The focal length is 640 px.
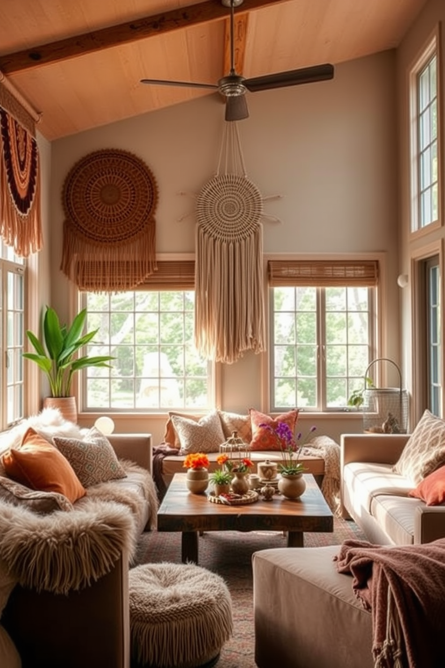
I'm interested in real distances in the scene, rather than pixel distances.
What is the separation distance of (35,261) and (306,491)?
2.86m

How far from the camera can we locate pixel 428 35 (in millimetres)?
4809

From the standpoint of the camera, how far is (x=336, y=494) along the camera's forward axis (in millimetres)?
4859

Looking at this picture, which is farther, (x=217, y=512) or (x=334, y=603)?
(x=217, y=512)

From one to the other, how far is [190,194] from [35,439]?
113 inches

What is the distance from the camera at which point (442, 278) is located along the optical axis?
4.47 metres

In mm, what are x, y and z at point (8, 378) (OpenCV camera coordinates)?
(-1568, 327, 4668)

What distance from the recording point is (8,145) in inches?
166

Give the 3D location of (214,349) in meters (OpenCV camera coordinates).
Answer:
(-0.07, 0.14, 5.56)

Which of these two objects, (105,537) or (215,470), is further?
(215,470)

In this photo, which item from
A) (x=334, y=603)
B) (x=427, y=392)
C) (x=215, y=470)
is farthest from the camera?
(x=427, y=392)

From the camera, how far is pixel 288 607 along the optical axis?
232cm

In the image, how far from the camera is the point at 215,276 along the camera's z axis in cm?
558

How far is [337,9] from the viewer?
468 cm

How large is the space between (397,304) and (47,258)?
3105 mm

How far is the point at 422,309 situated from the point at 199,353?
6.31 feet

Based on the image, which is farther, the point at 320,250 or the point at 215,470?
the point at 320,250

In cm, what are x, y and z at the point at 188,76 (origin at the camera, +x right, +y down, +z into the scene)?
(-28, -209, 518)

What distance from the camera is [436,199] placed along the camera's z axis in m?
4.79

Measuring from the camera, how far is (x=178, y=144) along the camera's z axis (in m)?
5.67

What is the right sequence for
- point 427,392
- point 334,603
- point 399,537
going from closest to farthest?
point 334,603 → point 399,537 → point 427,392

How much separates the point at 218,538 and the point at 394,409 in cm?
193

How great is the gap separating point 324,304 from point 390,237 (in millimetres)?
834
